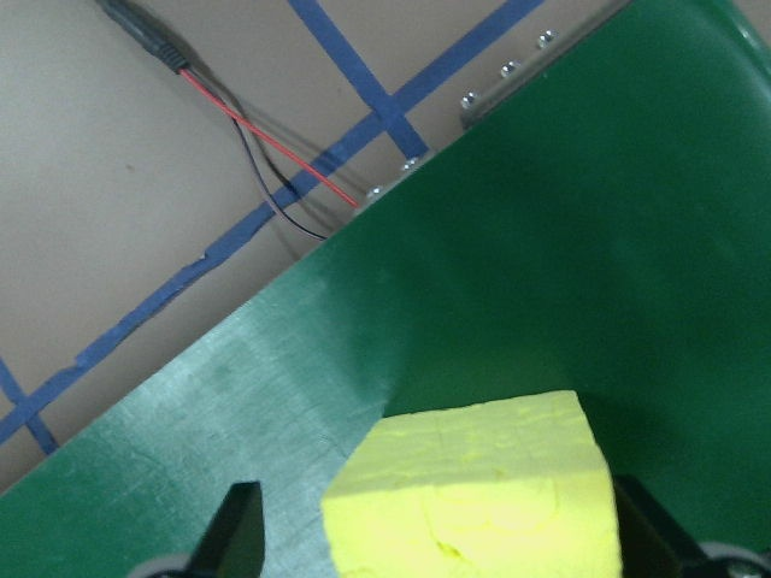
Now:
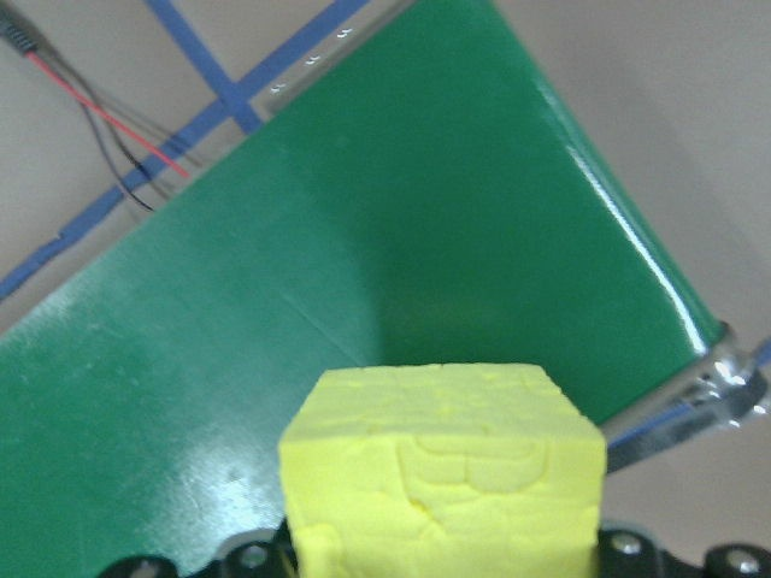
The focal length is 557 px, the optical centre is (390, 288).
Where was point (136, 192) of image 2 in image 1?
[286, 209]
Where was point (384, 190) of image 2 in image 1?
[597, 208]
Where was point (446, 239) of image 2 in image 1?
[670, 263]
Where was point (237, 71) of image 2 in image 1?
[394, 83]
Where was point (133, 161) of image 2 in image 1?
[282, 179]
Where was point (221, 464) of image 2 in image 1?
hidden
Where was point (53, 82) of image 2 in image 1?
[204, 99]
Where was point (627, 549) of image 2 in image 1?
on the gripper
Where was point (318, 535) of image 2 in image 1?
moved
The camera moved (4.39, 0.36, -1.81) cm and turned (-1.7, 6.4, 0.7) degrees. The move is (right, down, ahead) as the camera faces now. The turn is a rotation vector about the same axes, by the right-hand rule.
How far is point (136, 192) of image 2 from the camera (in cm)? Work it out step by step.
Same point in image 1: (286, 209)
Lens distortion: small
Corrected for the turn = (286, 209) rotated by (1.7, -6.4, -0.7) degrees = (218, 191)
Shift in x = 218 - 136 = 82 px
Pixels from centre = 218 - 390 = -172 px
Depth = (focal length × move right - pixels from centre × move ahead) / shift = (557 × 4.39 - (-172) × (-1.81)) / 82 = (2445.23 - 311.32) / 82 = 2133.91 / 82 = 26.0 cm
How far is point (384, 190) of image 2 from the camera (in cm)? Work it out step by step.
Same point in image 1: (597, 208)
Lens distortion: small
Corrected for the turn = (597, 208) rotated by (1.7, -6.4, -0.7) degrees = (528, 192)
Shift in x = 528 - 384 = 144 px
Pixels from centre = 528 - 390 = 138 px
Depth = (focal length × move right - pixels from centre × move ahead) / shift = (557 × 4.39 - 138 × (-1.81)) / 144 = (2445.23 - (-249.78)) / 144 = 2695.01 / 144 = 18.7 cm
